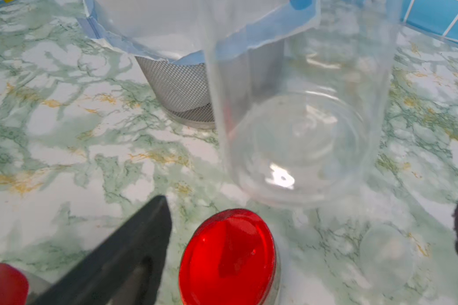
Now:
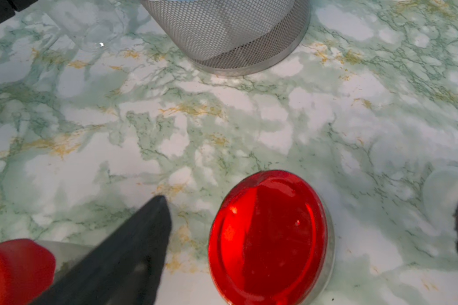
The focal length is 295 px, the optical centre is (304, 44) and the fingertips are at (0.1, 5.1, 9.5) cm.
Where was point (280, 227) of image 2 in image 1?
[240, 259]
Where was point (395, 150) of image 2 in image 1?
[340, 208]
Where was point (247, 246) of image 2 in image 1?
[212, 270]
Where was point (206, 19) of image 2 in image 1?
[193, 79]
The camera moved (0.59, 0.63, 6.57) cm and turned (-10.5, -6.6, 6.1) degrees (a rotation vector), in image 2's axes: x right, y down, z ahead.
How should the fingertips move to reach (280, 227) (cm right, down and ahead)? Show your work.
In image 1: (240, 259)
Lens distortion: small, but non-square pixels can throw off triangulation
Depth by eye ≈ 15.6 cm
Right of the camera ≈ -1.3 cm
Down from the camera ≈ 9.1 cm
From the fingertips = (right, down, depth) - fingertips = (-1.3, 9.1, 15.6) - (0.1, 5.1, 9.5) = (-1.4, 4.0, 6.1) cm
Is that point where the fingertips would close? no
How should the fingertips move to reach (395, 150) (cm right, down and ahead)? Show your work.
In image 1: (340, 208)
Lens distortion: small, but non-square pixels can throw off triangulation
Depth by eye ≈ 31.0 cm
Right of the camera ≈ 9.5 cm
Down from the camera ≈ 10.4 cm
From the fingertips = (right, down, depth) - fingertips = (9.5, 10.4, 31.0) - (0.1, 5.1, 9.5) = (9.4, 5.3, 21.5) cm
Is that point where the fingertips would close? no
